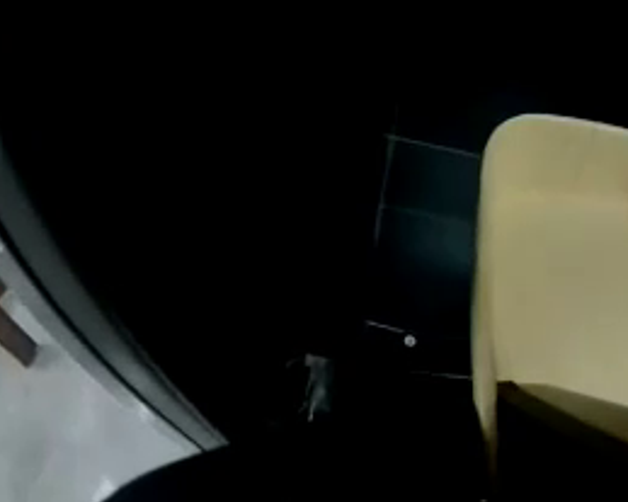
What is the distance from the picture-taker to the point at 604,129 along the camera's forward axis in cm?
11.2

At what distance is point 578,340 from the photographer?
0.112 meters

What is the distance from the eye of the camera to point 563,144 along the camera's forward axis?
121 mm

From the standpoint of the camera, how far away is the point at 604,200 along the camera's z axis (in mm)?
129

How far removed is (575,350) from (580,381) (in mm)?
12

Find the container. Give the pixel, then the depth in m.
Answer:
(626,282), 0.111 m

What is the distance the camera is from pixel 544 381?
4.39 inches

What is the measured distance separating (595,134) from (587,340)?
87mm

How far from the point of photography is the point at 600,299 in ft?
0.373

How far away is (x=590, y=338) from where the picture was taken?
11.1 centimetres

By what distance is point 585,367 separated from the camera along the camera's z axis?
108mm

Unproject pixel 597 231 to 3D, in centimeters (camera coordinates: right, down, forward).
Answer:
(11.8, -0.6, 12.3)

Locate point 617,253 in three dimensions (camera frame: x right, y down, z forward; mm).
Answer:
(123, 4, 117)
